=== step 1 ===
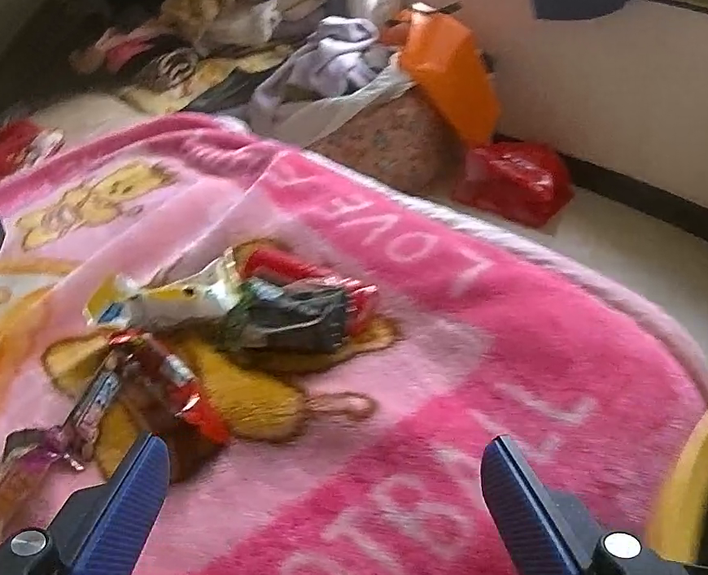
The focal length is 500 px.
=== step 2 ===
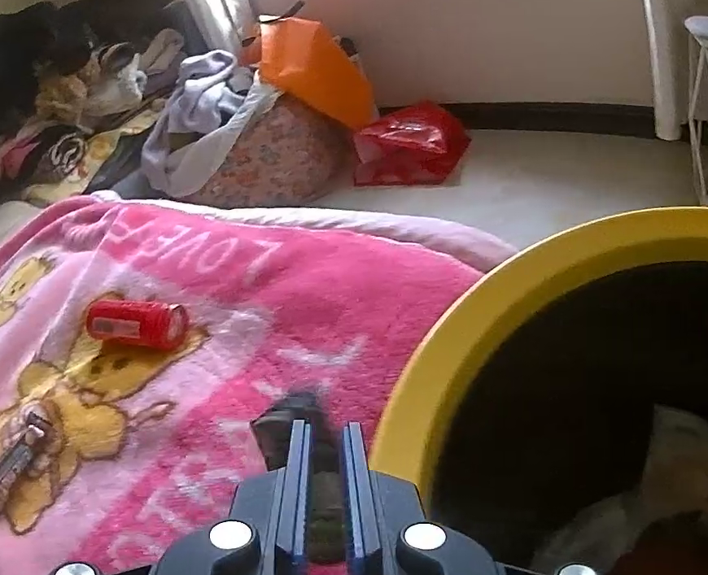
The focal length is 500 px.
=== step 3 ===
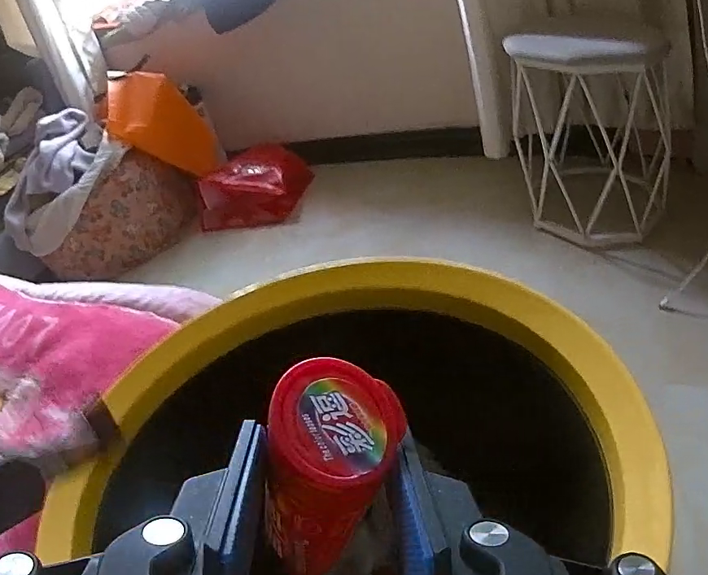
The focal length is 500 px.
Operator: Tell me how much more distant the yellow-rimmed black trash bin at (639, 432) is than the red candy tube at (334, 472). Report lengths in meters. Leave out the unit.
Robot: 0.06
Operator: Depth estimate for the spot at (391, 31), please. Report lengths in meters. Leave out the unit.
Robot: 1.26
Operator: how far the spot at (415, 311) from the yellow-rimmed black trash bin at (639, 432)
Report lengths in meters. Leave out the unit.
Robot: 0.14
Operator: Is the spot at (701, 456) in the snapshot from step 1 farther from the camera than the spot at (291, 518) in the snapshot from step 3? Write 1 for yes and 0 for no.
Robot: 1
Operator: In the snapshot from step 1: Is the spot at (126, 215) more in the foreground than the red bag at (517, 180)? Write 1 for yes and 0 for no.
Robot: 1
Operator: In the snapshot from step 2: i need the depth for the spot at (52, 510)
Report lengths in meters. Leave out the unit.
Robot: 0.24
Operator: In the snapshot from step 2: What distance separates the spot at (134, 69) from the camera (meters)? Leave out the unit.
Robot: 1.54
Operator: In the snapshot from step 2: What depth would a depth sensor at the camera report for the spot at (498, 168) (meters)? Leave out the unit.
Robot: 1.36
